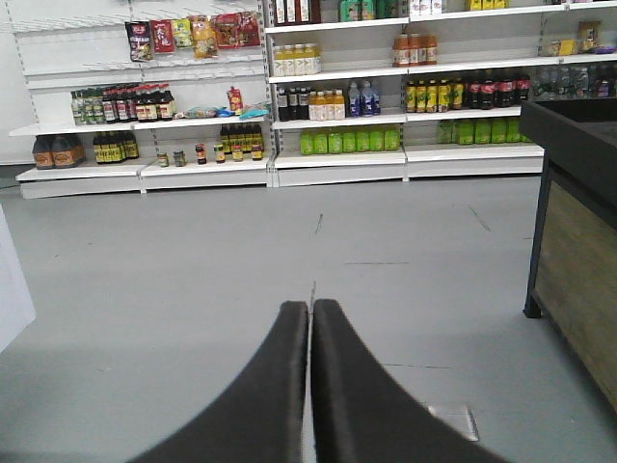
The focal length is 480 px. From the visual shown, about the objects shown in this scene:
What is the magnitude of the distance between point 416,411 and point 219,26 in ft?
11.621

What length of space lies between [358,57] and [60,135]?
2.226 m

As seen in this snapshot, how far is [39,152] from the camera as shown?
11.382ft

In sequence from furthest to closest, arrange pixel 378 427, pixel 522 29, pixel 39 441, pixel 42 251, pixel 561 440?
1. pixel 522 29
2. pixel 42 251
3. pixel 39 441
4. pixel 561 440
5. pixel 378 427

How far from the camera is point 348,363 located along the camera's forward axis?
0.086 meters

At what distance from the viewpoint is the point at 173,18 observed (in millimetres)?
3295

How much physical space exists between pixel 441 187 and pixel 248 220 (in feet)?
4.100

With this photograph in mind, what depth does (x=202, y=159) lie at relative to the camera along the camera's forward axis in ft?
11.113

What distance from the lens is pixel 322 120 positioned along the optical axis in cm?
319.5

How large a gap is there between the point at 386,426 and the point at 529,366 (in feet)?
5.299

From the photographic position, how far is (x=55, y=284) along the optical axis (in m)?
2.204

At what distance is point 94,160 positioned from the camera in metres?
3.711

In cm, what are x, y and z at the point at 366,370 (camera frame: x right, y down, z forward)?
(1.1, 2.7, 8.4)

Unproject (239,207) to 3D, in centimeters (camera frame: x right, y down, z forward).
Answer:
(-41.1, -5.9, 296.4)

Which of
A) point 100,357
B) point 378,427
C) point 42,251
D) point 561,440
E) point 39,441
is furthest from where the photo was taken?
point 42,251

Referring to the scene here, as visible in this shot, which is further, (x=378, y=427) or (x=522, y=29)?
(x=522, y=29)

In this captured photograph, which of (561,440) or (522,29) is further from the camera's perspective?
(522,29)

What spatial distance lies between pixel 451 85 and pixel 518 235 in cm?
125.6

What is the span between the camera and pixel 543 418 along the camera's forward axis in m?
1.283

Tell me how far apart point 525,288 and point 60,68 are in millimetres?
3397

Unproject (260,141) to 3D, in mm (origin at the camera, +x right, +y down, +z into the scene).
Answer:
(-326, -553, 3462)

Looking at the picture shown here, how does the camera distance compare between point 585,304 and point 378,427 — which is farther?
point 585,304

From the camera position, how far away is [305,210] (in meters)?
2.832
